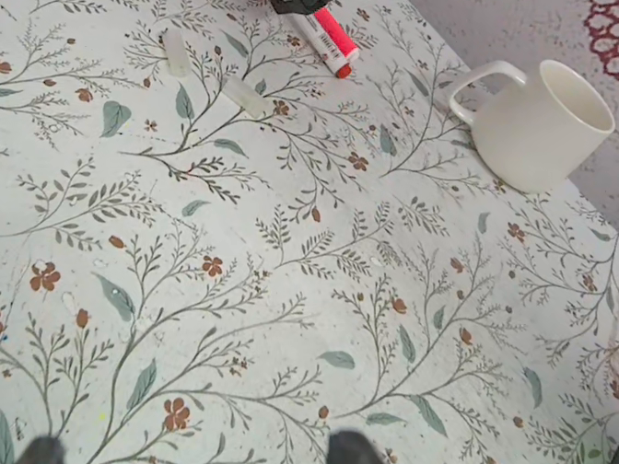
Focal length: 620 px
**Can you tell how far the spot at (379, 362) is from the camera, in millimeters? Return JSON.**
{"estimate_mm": 430}

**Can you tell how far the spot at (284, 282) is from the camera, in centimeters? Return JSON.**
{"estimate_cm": 41.6}

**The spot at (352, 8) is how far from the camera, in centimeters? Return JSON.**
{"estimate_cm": 64.4}

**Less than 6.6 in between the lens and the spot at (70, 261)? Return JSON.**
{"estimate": false}

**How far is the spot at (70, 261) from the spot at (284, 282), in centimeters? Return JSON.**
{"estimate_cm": 14.0}

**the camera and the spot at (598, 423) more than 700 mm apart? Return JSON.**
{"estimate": false}

